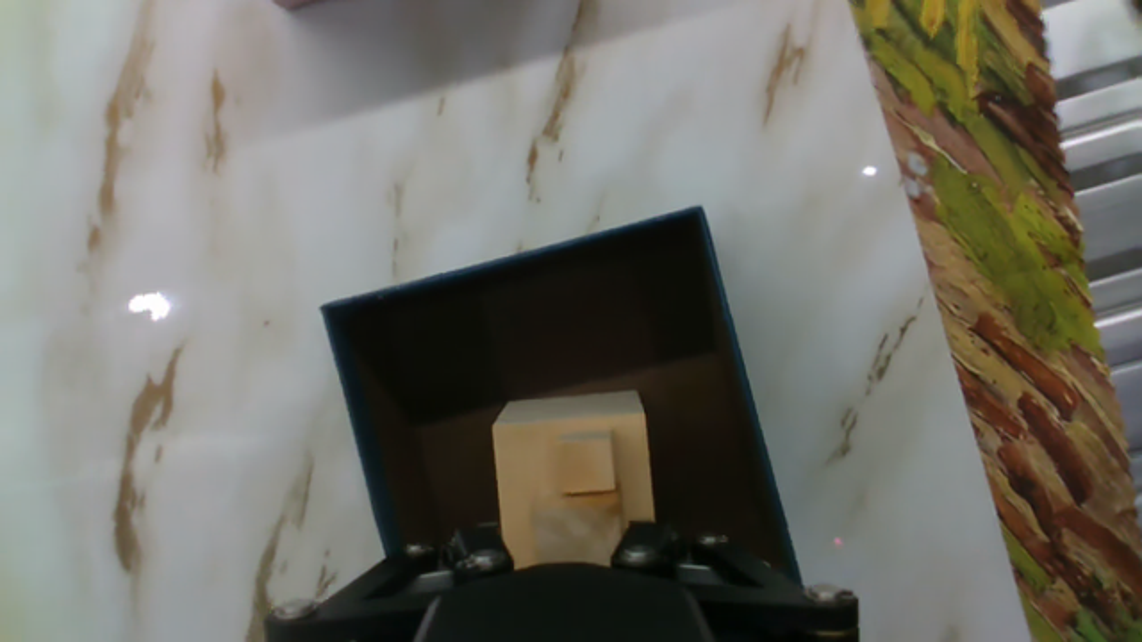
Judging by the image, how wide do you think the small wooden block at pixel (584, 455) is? 0.021 m
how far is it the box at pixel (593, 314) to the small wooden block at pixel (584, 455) 0.090 m
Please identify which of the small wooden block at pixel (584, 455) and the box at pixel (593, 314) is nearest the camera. the small wooden block
